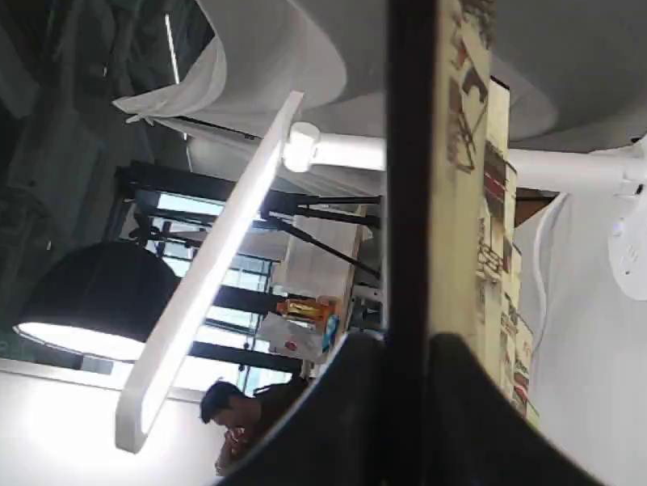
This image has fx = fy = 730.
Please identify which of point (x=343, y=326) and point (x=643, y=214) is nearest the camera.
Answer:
point (x=643, y=214)
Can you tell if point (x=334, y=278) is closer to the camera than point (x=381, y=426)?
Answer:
nope
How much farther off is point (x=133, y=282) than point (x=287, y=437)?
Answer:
3650 mm
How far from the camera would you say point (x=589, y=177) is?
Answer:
551 mm
